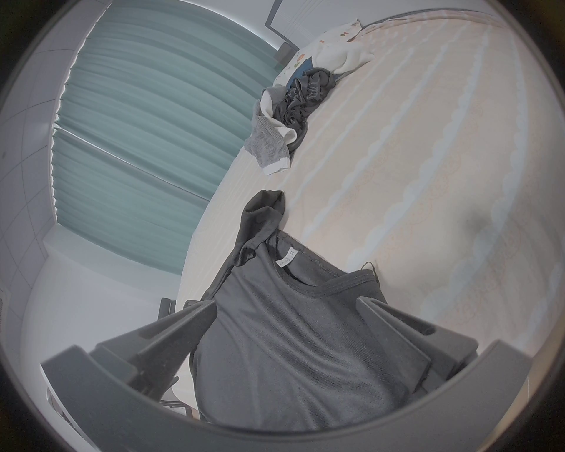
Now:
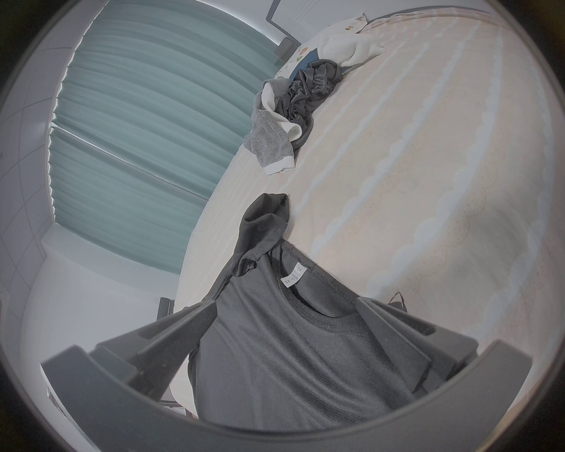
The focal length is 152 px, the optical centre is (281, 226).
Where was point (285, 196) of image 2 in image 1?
[281, 192]
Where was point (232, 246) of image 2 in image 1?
[233, 239]
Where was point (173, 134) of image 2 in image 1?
[175, 137]
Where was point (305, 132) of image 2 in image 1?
[300, 136]
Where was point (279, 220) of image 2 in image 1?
[276, 213]
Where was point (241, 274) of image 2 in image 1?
[241, 263]
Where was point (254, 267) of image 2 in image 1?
[253, 256]
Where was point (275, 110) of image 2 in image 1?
[273, 116]
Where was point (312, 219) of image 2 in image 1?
[303, 211]
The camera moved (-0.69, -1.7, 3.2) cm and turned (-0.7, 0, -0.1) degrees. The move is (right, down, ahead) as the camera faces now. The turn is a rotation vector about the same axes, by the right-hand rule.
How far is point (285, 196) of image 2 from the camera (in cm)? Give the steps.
In image 1: (281, 192)
Lens distortion: small
Without the rotation = (281, 192) rotated by (0.7, 0, 0.1) degrees = (281, 190)
Disparity in y = 190 - 196 = -6 px, too small to triangulate
Estimated depth ≈ 25.6 cm
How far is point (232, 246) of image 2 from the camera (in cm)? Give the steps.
In image 1: (233, 239)
Lens distortion: small
Without the rotation = (233, 239) rotated by (0.7, 0, 0.1) degrees = (233, 237)
Disparity in y = 237 - 246 = -9 px, too small to triangulate
Estimated depth ≈ 38.5 cm
